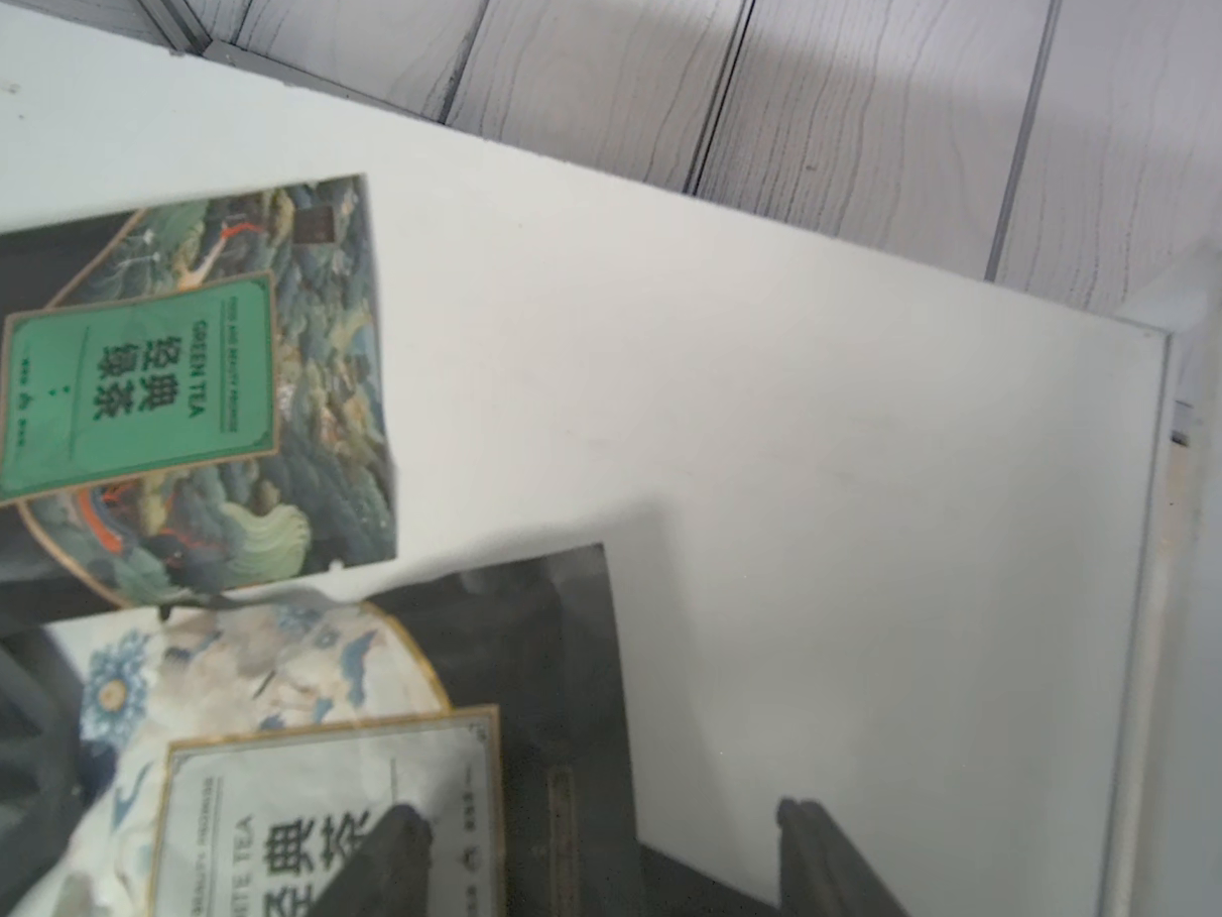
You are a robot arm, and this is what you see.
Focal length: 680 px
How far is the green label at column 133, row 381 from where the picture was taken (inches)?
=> 5.0
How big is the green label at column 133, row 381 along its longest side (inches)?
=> 2.0
